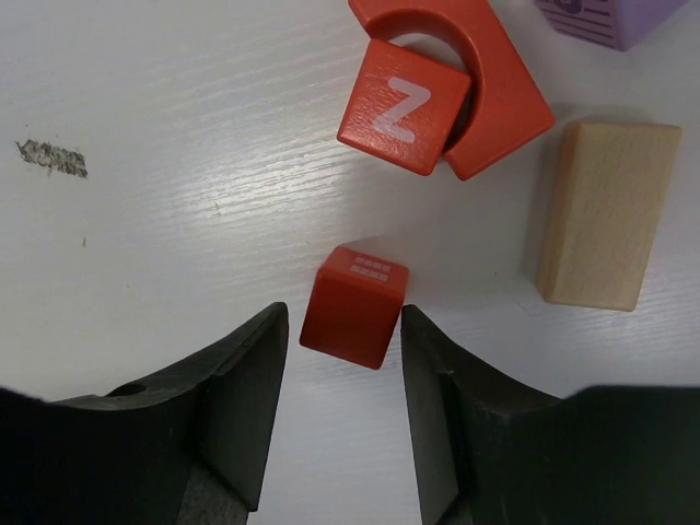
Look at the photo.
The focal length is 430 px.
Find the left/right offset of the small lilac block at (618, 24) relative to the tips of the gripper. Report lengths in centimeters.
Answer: 6.6 centimeters to the right
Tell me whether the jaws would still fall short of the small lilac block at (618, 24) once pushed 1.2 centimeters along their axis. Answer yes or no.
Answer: yes
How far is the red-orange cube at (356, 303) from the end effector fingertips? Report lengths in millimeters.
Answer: 13 millimeters
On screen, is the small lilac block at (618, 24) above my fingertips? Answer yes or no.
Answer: yes
